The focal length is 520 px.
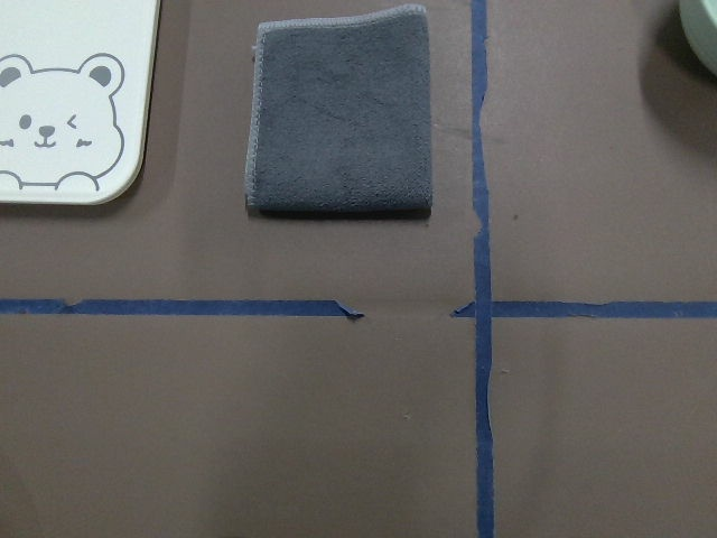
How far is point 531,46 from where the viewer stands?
0.339 m

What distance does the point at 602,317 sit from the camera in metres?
0.311

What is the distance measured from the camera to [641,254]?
1.032 ft

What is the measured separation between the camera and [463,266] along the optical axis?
322 mm

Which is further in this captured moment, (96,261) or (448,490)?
(96,261)

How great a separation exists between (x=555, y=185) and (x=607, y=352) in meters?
0.106

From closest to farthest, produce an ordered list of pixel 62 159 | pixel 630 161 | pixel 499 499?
pixel 499 499
pixel 630 161
pixel 62 159

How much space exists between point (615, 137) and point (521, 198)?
71mm

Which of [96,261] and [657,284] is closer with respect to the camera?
[657,284]

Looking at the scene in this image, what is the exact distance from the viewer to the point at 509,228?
0.323 metres

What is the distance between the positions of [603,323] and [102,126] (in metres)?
0.350

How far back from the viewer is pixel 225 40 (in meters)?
0.358

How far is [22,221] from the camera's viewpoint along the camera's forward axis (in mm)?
349

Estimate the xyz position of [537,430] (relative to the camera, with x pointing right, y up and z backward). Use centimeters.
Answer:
(10.4, -9.6, -30.5)

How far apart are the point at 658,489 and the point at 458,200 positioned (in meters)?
0.204

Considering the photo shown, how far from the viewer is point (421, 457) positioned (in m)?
0.308

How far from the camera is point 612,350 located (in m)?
0.308

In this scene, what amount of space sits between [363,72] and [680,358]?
0.261 m

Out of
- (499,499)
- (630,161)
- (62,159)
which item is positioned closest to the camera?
(499,499)

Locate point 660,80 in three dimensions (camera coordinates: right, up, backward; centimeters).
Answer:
(19.1, 11.9, -32.9)

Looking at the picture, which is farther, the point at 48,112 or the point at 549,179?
the point at 48,112

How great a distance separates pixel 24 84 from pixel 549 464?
16.88 inches

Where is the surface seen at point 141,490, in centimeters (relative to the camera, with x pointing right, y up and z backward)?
(-13.5, -13.8, -31.9)
